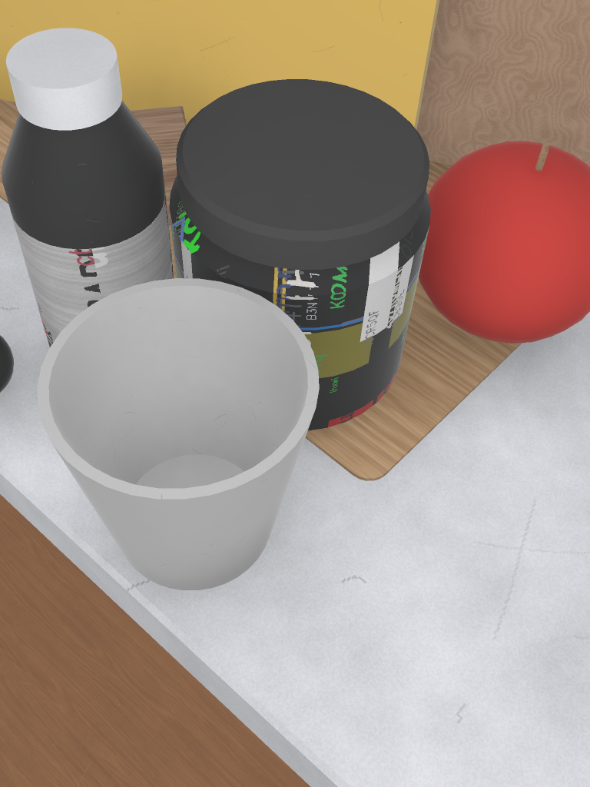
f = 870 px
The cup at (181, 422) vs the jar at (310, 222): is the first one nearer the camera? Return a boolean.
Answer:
False
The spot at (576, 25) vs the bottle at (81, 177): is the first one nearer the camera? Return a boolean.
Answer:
False
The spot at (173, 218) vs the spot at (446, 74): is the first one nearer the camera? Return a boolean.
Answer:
True
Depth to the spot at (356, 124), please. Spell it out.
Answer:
Twenty-seven centimetres.
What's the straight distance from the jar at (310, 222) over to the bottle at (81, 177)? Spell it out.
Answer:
Seven centimetres.
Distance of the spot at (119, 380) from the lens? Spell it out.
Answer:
Twenty-six centimetres.
